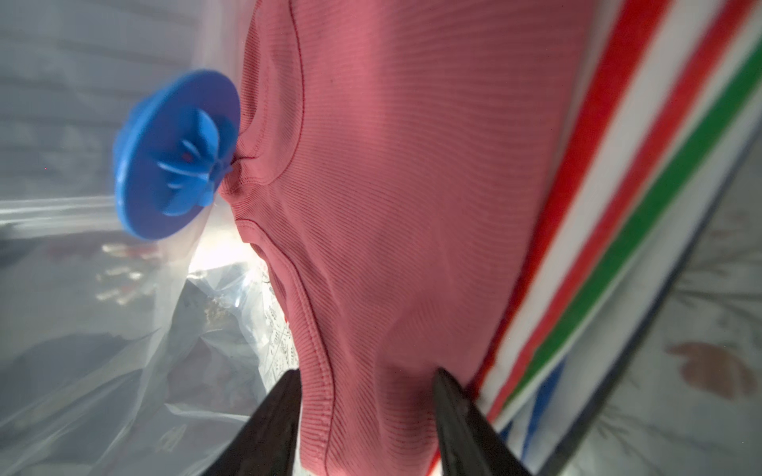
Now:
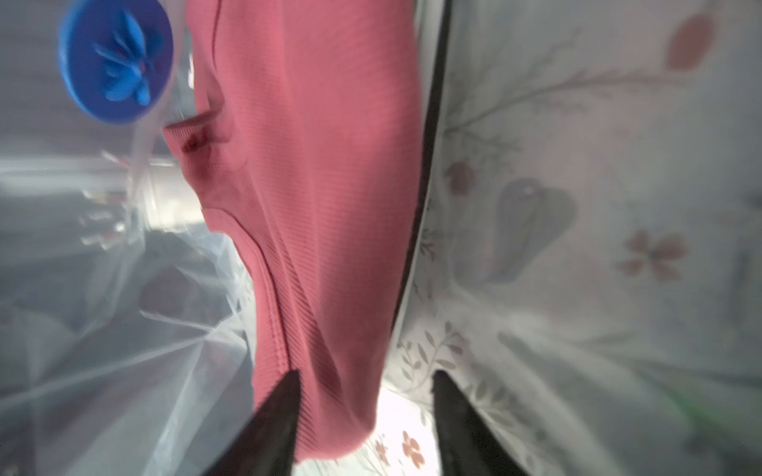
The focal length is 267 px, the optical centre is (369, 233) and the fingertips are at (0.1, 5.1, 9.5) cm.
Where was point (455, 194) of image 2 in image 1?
[690, 385]
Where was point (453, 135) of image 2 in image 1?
[699, 304]
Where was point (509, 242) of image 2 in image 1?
out of view
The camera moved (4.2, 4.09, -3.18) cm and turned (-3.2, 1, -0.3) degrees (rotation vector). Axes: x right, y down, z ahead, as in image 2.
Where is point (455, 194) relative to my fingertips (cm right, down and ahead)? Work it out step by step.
Match in image 1: (690, 385)
Lens distortion: small
With the camera's turn undone = (690, 385) rotated by (3.2, -1, 0.3) degrees = (669, 365)
Disparity in x = 669 − 455 = 214 px
Pixels from centre = 669 − 369 = 300 px
Depth = (focal length × move right − pixels from centre × move ahead) / disparity = (267 × 4.2 − 300 × (-3.18)) / 214 = (1121.4 − (-954)) / 214 = 2075.4 / 214 = 9.7 cm
Right of the camera = (x − centre x) × depth / focal length = (455 − 369) × 9.7 / 267 = 3.1 cm
Down from the camera = (y − centre y) × depth / focal length = (194 − 233) × 9.7 / 267 = -1.4 cm
Offset = (right, down, depth) − fingertips = (3.1, -1.4, 9.7) − (0.1, 5.1, 9.5) = (3.0, -6.5, 0.2) cm
Between the fingers? no
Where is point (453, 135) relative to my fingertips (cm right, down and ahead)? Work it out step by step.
Match in image 1: (699, 304)
Lens distortion: small
With the camera's turn undone = (699, 304) rotated by (3.2, -1, 0.3) degrees = (683, 289)
Disparity in x = 683 − 453 = 230 px
Pixels from centre = 683 − 369 = 314 px
Depth = (focal length × move right − pixels from centre × move ahead) / disparity = (267 × 4.2 − 314 × (-3.18)) / 230 = (1121.4 − (-998.52)) / 230 = 2119.92 / 230 = 9.2 cm
Right of the camera ≈ 2.9 cm
Down from the camera ≈ -3.2 cm
Offset = (right, down, depth) − fingertips = (2.9, -3.2, 9.2) − (0.1, 5.1, 9.5) = (2.8, -8.3, -0.3) cm
Between the fingers? no
